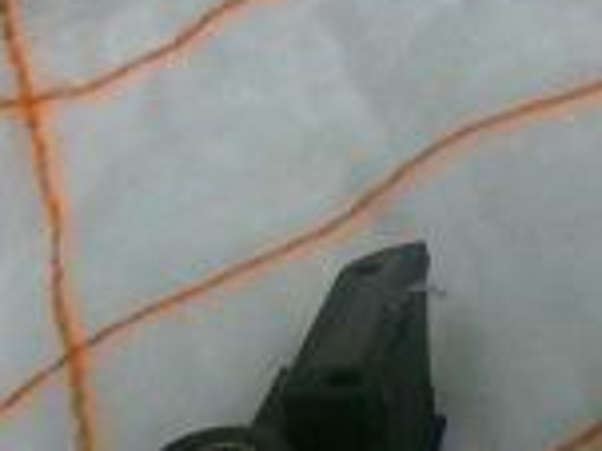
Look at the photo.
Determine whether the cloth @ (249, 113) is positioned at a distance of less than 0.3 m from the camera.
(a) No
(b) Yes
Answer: (b) Yes
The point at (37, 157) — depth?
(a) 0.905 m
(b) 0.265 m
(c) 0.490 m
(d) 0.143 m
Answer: (d) 0.143 m
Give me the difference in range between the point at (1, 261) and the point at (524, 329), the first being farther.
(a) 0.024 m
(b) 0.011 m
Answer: (a) 0.024 m
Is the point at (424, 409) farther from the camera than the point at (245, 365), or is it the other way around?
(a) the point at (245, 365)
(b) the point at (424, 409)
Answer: (a) the point at (245, 365)
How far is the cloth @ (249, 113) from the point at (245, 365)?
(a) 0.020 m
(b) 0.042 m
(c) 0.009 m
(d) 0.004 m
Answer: (b) 0.042 m
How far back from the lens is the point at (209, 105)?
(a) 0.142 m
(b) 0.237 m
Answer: (a) 0.142 m
